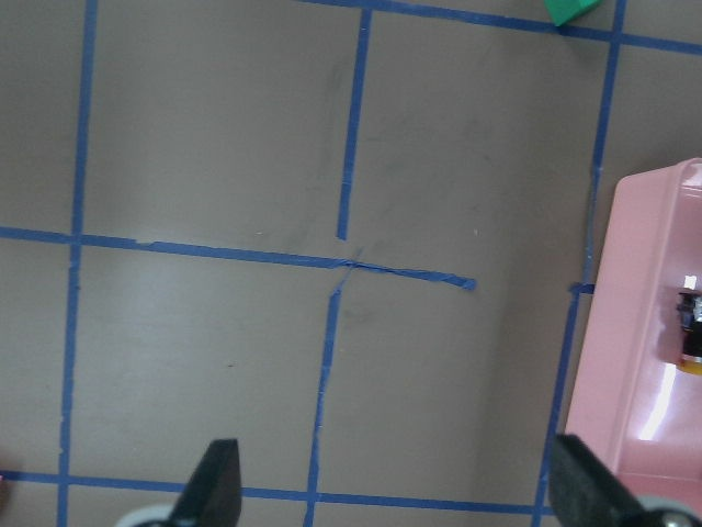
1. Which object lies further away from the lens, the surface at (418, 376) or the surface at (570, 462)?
surface at (418, 376)
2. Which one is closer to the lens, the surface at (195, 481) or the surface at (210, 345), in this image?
surface at (195, 481)
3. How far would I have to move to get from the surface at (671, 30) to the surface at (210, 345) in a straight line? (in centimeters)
52.5
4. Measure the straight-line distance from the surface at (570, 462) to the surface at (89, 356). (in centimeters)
46.4
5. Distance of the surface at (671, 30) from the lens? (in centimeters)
47.3
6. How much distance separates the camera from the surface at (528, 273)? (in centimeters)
49.4
